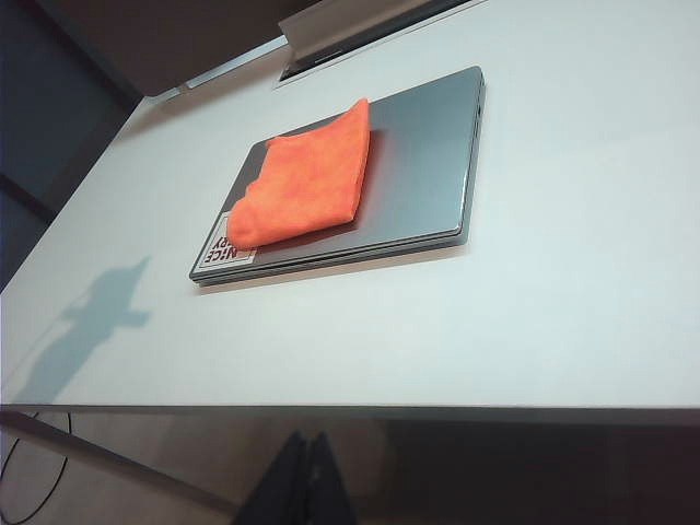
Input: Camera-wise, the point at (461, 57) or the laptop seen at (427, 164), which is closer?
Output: The laptop seen at (427, 164).
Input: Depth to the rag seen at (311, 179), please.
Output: About 523mm.
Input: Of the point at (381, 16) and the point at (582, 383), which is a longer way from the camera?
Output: The point at (381, 16).
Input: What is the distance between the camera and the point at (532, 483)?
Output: About 1014mm.
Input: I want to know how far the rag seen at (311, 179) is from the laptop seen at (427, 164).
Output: About 127mm.
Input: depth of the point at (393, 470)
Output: About 1176mm.
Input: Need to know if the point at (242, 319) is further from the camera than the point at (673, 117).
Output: Yes.
